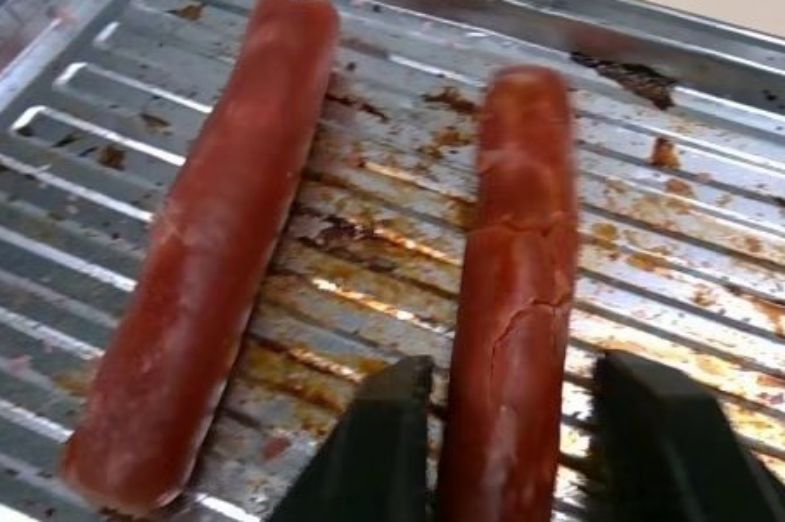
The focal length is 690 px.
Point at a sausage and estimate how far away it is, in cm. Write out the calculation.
Pixel: (505, 337)
Edge pixels: (453, 343), (564, 356)
Size in pixels = √((564 − 453)² + (356 − 343)²) = 112 px
Real size ≈ 1.5 cm
Depth = focal length × real size ÷ size in pixels = 690 × 1.5 ÷ 112 = 9.2 cm
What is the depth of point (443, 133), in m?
0.127
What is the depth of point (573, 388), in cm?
10.7
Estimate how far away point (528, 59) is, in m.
0.134
